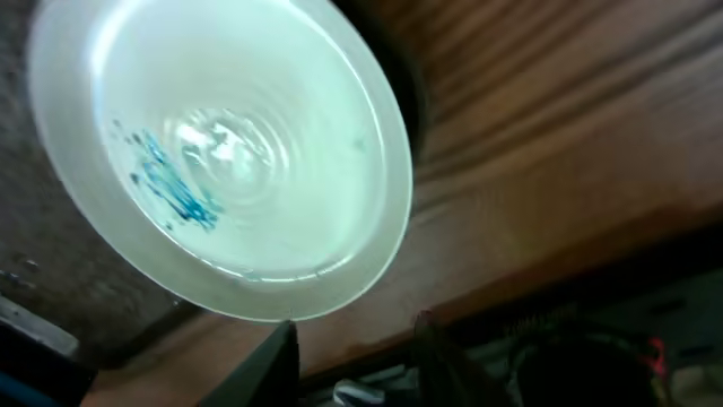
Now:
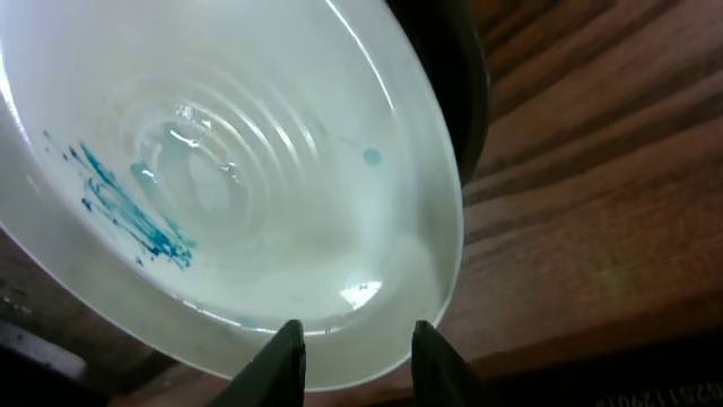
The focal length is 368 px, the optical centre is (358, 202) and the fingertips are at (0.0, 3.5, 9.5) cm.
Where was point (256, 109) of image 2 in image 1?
[284, 111]
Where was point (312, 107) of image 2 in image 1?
[322, 108]
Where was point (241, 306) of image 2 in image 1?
[248, 264]
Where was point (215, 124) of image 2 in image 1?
[253, 121]
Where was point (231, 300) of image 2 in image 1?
[241, 258]
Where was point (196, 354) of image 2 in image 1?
[213, 302]
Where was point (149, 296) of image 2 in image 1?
[174, 255]
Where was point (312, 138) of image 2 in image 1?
[320, 131]
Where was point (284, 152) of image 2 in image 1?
[302, 140]
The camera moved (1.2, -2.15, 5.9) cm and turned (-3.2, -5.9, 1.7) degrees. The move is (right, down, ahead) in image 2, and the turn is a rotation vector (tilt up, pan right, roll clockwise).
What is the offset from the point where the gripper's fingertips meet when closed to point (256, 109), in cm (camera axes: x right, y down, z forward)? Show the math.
Match in image 1: (284, 111)
Lens distortion: small
Corrected for the turn = (284, 111) rotated by (3.2, 5.9, -1.7) degrees = (319, 92)
Shift in x = 319 - 256 = 63 px
Pixels from centre = 319 - 358 = -39 px
Depth = (focal length · move right - pixels from centre · move ahead) / shift = (368 · 1.2 - (-39) · 5.9) / 63 = (441.6 - (-230.1)) / 63 = 671.7 / 63 = 10.7 cm
Right of the camera = (x - centre x) · depth / focal length = (256 - 358) · 10.7 / 368 = -3.0 cm
Down from the camera = (y - centre y) · depth / focal length = (109 - 202) · 10.7 / 368 = -2.7 cm
From the fingertips = (right, down, depth) - fingertips = (-3.0, -2.7, 10.7) - (0.0, 3.5, 9.5) = (-3.0, -6.2, 1.2) cm
Between the fingers? no
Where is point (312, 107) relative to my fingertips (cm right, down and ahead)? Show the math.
Match in image 1: (322, 108)
Lens distortion: small
Corrected for the turn = (322, 108) rotated by (3.2, 5.9, -1.7) degrees = (357, 87)
Shift in x = 357 - 312 = 45 px
Pixels from centre = 357 - 358 = -1 px
Depth = (focal length · move right - pixels from centre · move ahead) / shift = (368 · 1.2 - (-1) · 5.9) / 45 = (441.6 - (-5.9)) / 45 = 447.5 / 45 = 9.9 cm
Right of the camera = (x - centre x) · depth / focal length = (312 - 358) · 9.9 / 368 = -1.2 cm
Down from the camera = (y - centre y) · depth / focal length = (107 - 202) · 9.9 / 368 = -2.6 cm
From the fingertips = (right, down, depth) - fingertips = (-1.2, -2.6, 9.9) - (0.0, 3.5, 9.5) = (-1.2, -6.1, 0.4) cm
Between the fingers? no
